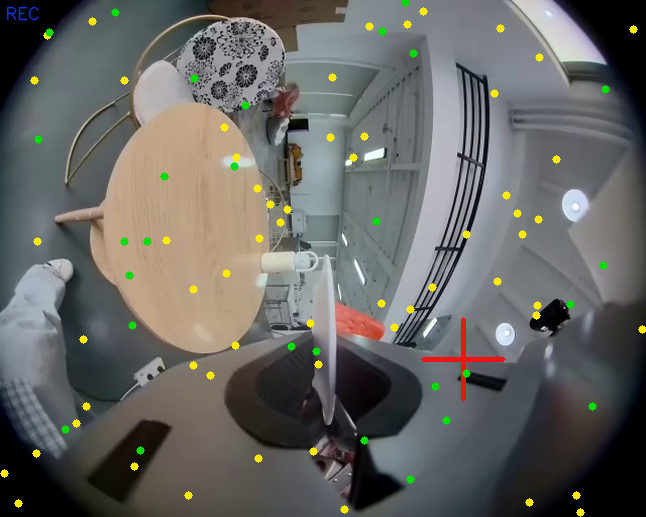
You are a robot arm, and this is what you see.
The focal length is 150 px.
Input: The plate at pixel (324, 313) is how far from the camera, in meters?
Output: 0.10 m
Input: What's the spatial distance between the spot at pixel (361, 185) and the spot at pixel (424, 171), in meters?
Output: 2.90 m
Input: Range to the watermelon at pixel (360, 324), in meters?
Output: 0.13 m
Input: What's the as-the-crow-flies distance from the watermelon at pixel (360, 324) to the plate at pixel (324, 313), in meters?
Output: 0.05 m
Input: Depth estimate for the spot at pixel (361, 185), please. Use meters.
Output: 4.21 m
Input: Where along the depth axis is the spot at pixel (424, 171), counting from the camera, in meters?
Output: 1.52 m
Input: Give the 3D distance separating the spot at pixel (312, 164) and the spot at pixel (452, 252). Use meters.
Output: 4.67 m
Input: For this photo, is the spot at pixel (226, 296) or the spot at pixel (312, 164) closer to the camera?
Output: The spot at pixel (226, 296)
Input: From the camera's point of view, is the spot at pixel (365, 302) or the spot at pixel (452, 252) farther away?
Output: The spot at pixel (365, 302)
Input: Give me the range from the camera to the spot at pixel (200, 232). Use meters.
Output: 0.23 m
